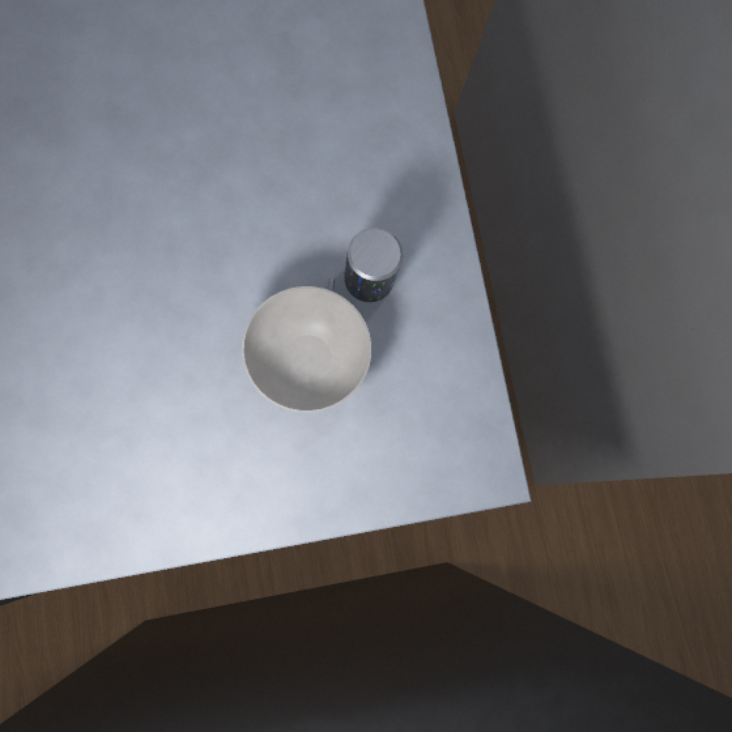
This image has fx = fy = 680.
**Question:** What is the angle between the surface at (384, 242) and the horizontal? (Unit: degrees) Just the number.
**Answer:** 1

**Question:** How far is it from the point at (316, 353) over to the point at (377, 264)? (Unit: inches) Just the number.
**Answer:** 6

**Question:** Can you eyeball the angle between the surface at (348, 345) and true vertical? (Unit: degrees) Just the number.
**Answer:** 43

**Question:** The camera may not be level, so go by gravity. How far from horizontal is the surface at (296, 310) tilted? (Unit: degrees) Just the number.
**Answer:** 55

